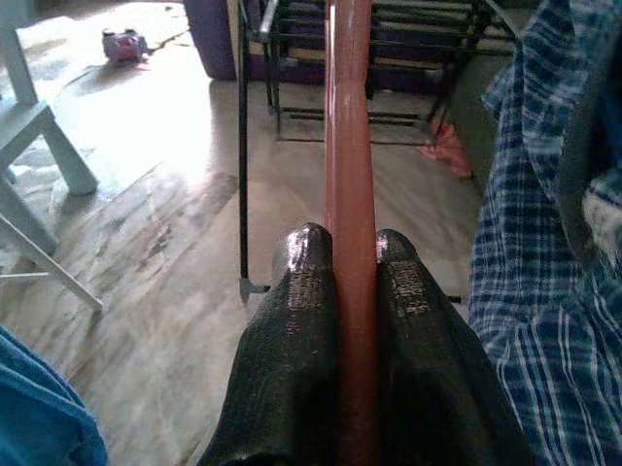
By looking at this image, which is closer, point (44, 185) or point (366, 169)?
point (366, 169)

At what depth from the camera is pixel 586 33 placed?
0.769ft

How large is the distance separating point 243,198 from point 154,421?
44.1cm

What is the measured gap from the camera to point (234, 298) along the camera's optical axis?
2.940 ft

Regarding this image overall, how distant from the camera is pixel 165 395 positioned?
0.747 metres

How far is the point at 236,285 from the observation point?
36.24 inches

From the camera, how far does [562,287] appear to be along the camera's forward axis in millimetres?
277

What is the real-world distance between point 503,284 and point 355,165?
0.289 m

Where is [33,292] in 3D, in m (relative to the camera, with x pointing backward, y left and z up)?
(-0.881, 0.622, -0.137)

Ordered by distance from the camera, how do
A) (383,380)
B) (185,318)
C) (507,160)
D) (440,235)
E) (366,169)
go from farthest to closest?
(440,235), (185,318), (507,160), (366,169), (383,380)

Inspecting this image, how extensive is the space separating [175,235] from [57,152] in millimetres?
368

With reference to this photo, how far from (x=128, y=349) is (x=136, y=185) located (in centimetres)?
50.7

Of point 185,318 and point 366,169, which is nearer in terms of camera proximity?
point 366,169

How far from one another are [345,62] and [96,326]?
0.901 m

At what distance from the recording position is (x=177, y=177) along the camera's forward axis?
3.807ft

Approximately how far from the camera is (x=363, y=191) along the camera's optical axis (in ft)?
0.280

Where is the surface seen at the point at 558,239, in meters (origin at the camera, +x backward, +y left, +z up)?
(-0.286, -0.177, -0.006)

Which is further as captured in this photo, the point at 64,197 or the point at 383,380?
the point at 64,197

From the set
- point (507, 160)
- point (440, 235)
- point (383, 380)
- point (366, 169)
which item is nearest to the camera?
point (383, 380)

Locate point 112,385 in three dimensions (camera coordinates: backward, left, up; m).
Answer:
(-0.754, 0.382, -0.295)

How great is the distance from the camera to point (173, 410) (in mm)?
730

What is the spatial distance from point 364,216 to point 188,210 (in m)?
1.051

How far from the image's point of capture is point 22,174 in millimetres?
1134
